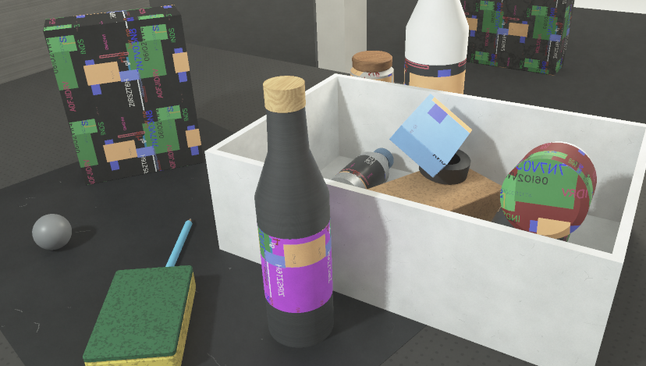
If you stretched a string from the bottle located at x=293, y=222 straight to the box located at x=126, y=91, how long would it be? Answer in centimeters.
40.0

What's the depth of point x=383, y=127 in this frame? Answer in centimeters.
75.0

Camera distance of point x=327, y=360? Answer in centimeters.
48.5

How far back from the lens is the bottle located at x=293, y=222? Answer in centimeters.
43.5

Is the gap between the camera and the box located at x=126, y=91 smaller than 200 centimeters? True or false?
true

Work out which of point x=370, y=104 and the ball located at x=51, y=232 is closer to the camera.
ball located at x=51, y=232

